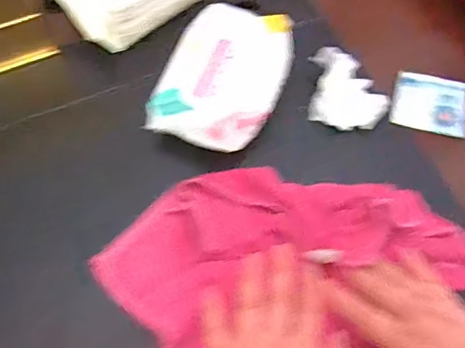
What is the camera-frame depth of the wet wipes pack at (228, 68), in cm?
49.6
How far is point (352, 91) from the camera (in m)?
0.494
